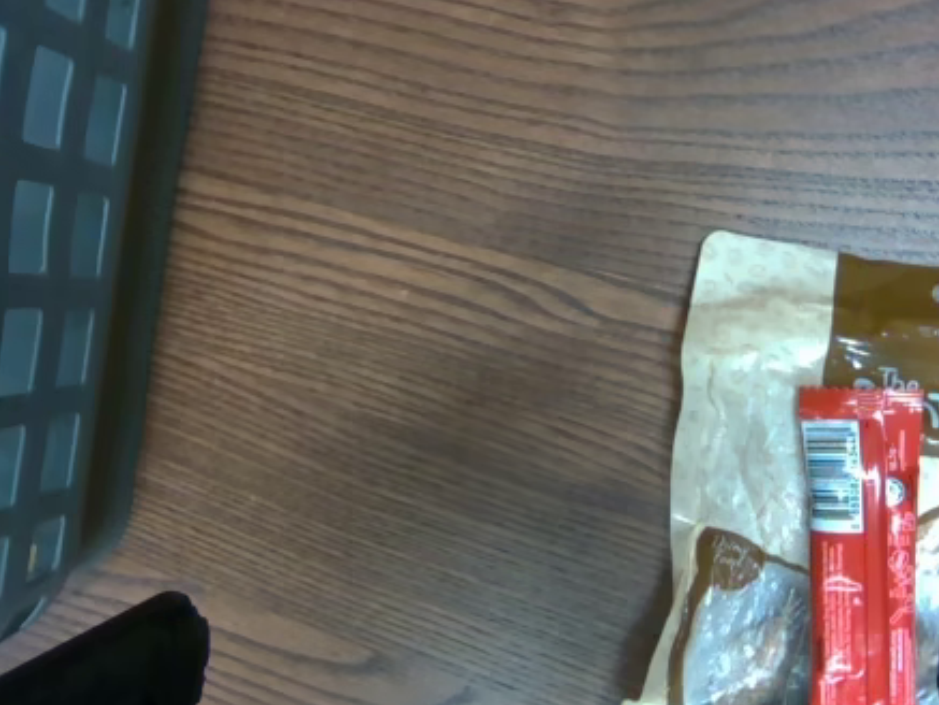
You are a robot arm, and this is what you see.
Someone facing the camera is told to glance toward the dark grid basket at <31, 93>. With 12 o'clock straight ahead, should they glance nearer 3 o'clock or 9 o'clock? -> 3 o'clock
In a 1x2 grid whose cells are indexed by increasing x, which cell contains the dark grid basket at <31, 93>, column 0 or column 1? -> column 0
